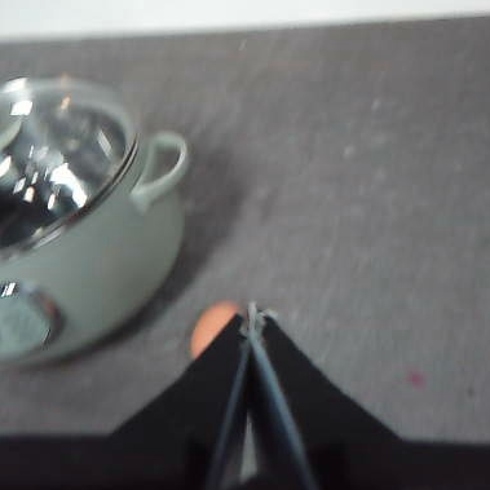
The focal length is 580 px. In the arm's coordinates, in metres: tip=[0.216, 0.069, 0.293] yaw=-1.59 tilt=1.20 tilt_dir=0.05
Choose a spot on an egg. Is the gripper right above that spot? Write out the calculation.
Egg: pixel (216, 312)
Going straight down, the gripper lands: below the picture
Gap right in the picture ≈ -0.073 m
Gap up in the picture ≈ 0.196 m
Picture right, in the arm's axes = (cos(yaw), sin(yaw)) = (cos(-1.59), sin(-1.59)) = (-0.019, -1.000)
Picture up, in the arm's axes = (-sin(yaw), cos(yaw)) = (1.000, -0.019)
Move = gap right × picture right + gap up × picture up = -0.073 × (-0.019, -1.000) + 0.196 × (1.000, -0.019) = (0.197, 0.069) m
Target = tip + move = (0.216, 0.069) + (0.197, 0.069) = (0.413, 0.138) m
Length of the move = √(0.197² + 0.069²) = 0.209 m
Lined up (within 0.02 m)? 0.209 ≥ 0.02, so no
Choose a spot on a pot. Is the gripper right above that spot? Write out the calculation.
Pot: pixel (18, 248)
Going straight down, the gripper lands: below the picture
Gap right in the picture ≈ -0.187 m
Gap up in the picture ≈ 0.190 m
Picture right, in the arm's axes = (cos(yaw), sin(yaw)) = (cos(-1.59), sin(-1.59)) = (-0.019, -1.000)
Picture up, in the arm's axes = (-sin(yaw), cos(yaw)) = (1.000, -0.019)
Move = gap right × picture right + gap up × picture up = -0.187 × (-0.019, -1.000) + 0.190 × (1.000, -0.019) = (0.194, 0.183) m
Target = tip + move = (0.216, 0.069) + (0.194, 0.183) = (0.410, 0.252) m
Length of the move = √(0.194² + 0.183²) = 0.267 m
Lined up (within 0.02 m)? 0.267 ≥ 0.02, so no
